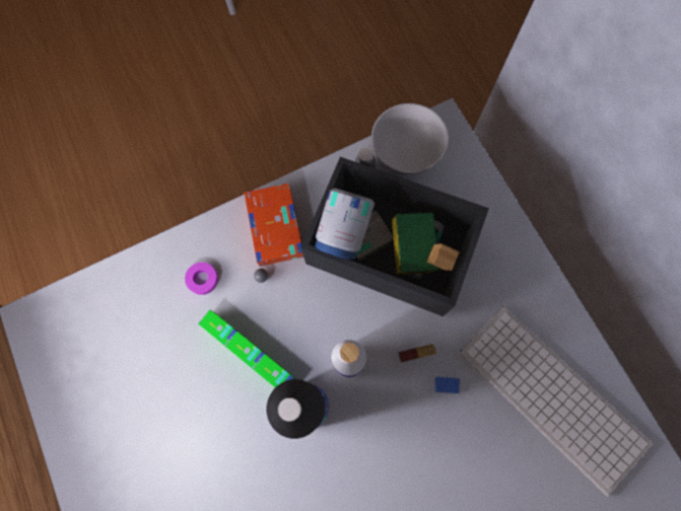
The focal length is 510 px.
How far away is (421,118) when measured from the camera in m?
1.128

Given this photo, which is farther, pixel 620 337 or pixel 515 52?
pixel 620 337

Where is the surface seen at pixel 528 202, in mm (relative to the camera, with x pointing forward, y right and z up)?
(1347, 484, 135)

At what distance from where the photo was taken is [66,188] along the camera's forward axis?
1912 mm

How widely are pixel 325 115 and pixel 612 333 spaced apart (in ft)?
4.078

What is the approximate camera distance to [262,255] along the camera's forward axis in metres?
1.042

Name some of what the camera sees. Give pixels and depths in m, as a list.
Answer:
- bottle [297, 408]: 0.698 m
- keyboard [557, 401]: 0.979 m
- jar [343, 224]: 0.927 m
- block [442, 256]: 0.951 m

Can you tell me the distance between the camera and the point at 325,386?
1.007m

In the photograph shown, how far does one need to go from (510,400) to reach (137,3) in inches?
83.04

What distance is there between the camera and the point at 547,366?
0.996 metres

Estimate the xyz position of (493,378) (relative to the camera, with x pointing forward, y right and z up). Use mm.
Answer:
(994, 293, -236)

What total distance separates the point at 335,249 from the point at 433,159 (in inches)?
13.00

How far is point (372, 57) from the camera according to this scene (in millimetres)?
2043

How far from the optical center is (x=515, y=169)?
1.332 metres

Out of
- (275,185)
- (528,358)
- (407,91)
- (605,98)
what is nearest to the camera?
(605,98)

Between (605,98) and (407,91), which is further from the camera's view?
(407,91)

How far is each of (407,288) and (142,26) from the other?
1802 millimetres

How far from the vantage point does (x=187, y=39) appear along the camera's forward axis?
6.827 ft
